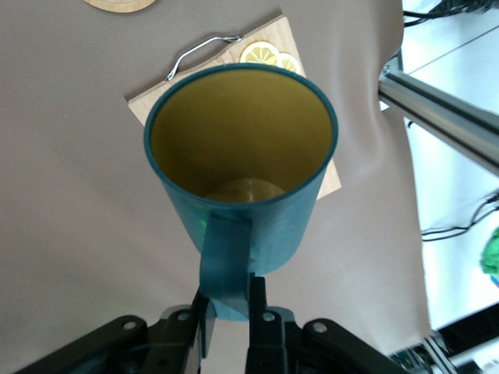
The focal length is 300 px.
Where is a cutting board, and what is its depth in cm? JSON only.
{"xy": [276, 31], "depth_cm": 39.3}
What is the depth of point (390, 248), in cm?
78.0
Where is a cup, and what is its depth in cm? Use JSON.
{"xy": [242, 136], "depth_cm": 19.1}
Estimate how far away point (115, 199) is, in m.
0.503
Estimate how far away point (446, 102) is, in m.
0.379
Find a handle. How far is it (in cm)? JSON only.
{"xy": [232, 39], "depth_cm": 39.4}
